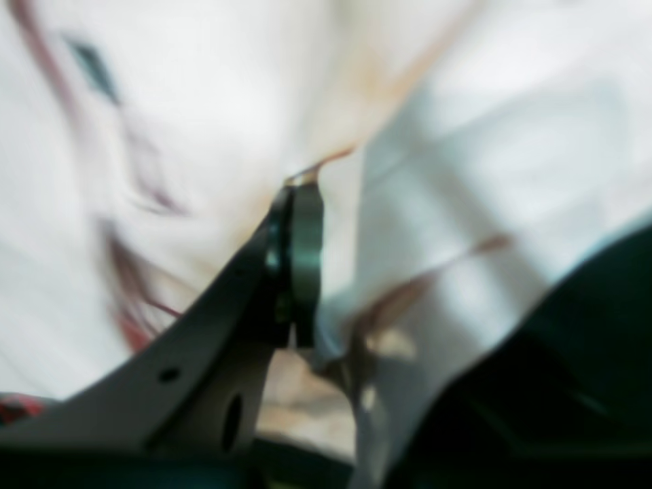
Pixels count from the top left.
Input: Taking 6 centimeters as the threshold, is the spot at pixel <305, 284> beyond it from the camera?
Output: Yep.
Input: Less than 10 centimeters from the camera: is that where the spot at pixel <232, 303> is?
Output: Yep.
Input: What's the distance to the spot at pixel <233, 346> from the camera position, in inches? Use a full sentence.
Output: Relative to the camera, the spot at pixel <233, 346> sits at a depth of 2.6 inches.
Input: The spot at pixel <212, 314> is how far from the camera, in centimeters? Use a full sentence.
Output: In camera coordinates, the spot at pixel <212, 314> has a depth of 7.3 centimeters.
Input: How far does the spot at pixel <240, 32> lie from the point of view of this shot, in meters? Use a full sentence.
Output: Measured from the camera, the spot at pixel <240, 32> is 0.122 meters away.
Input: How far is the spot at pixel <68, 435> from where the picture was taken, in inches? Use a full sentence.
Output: The spot at pixel <68, 435> has a depth from the camera of 1.8 inches.
